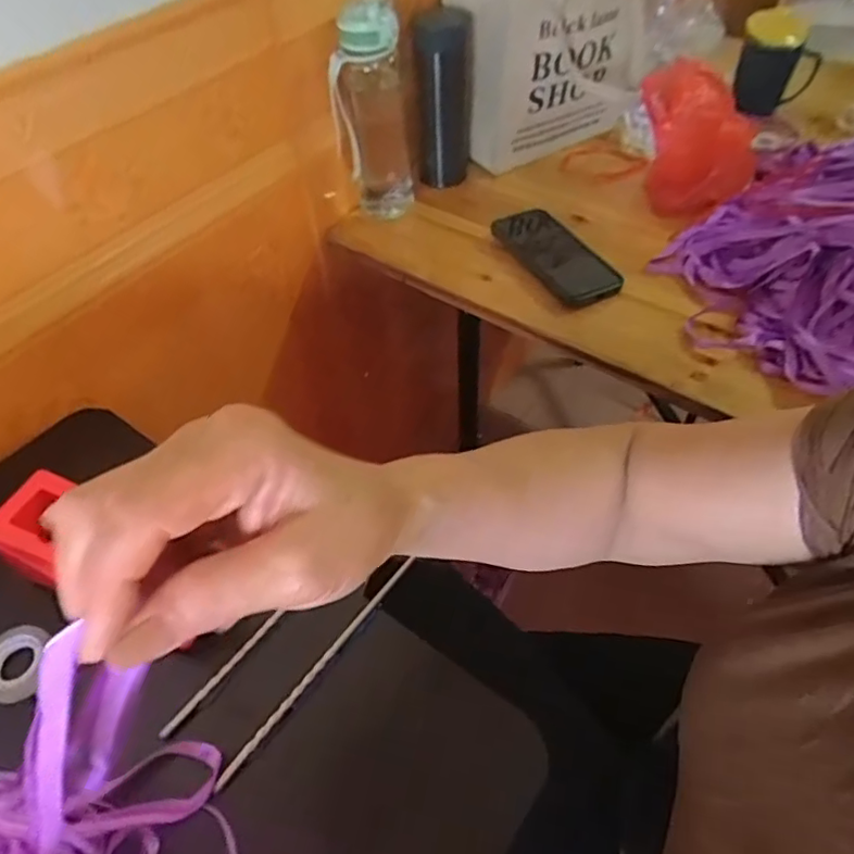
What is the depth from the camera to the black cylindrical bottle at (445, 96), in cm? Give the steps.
Opposite edges: (441, 5), (441, 188)
True size across the line of sight ~ 22.5 cm
Size in pixels = 188 - 5 = 183 px
Focal length ~ 630 px
Distance = focal length * true size / size in pixels = 630 * 22.5 / 183 = 77.5 cm
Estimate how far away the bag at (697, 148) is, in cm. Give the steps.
Opposite edges: (691, 58), (691, 218)
True size across the line of sight ~ 19.0 cm
Size in pixels = 218 - 58 = 160 px
Distance = focal length * true size / size in pixels = 630 * 19.0 / 160 = 74.8 cm
